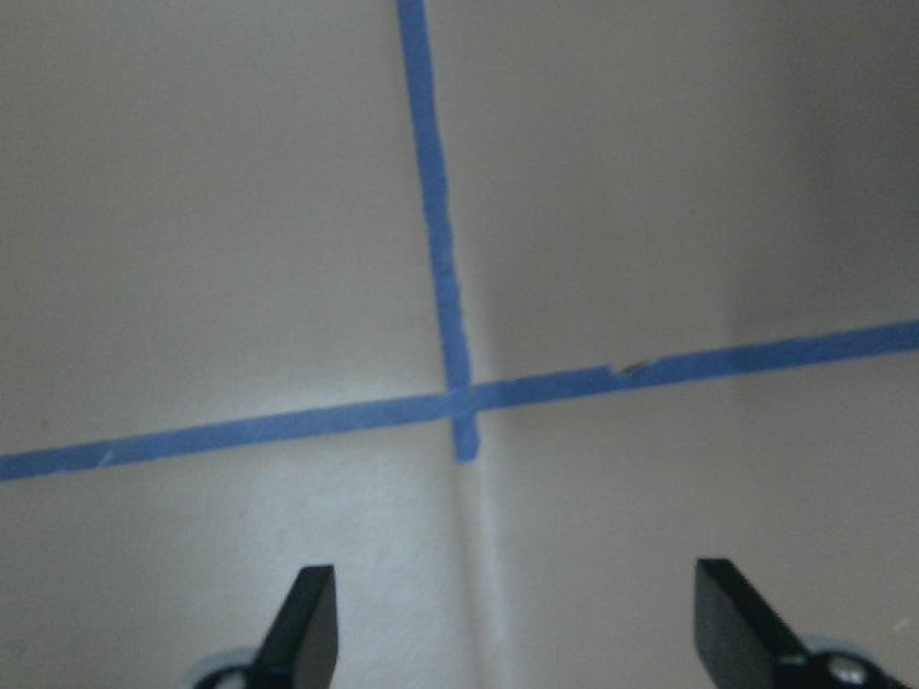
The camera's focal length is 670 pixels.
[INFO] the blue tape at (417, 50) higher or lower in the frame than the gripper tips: higher
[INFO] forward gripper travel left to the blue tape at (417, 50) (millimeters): 100
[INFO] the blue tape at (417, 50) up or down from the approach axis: up
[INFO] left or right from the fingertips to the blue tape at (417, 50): left
